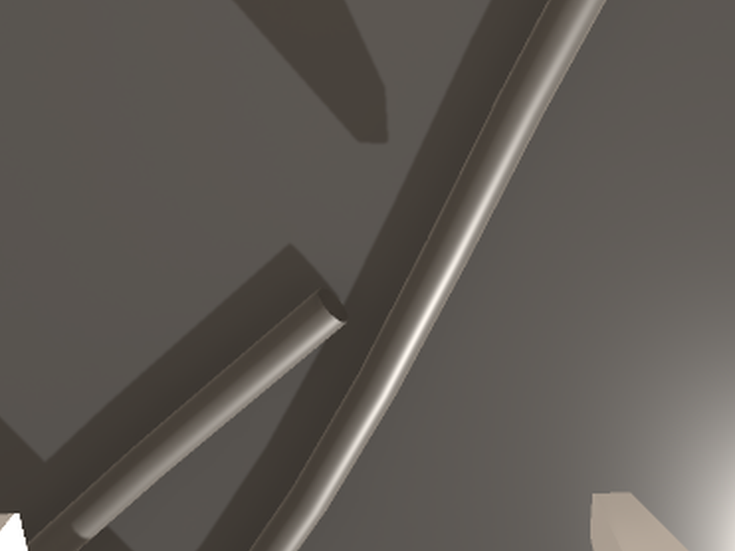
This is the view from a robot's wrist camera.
What distance separates the spot at pixel (70,395) from the camera (mm)? No need to be exact.

129

What's the camera's distance to the spot at pixel (508,496) (mm)? No need to be exact.

133

Next, the distance between the spot at pixel (684,197) and the spot at pixel (508,496). Give it in mm. No need to be exact.

53

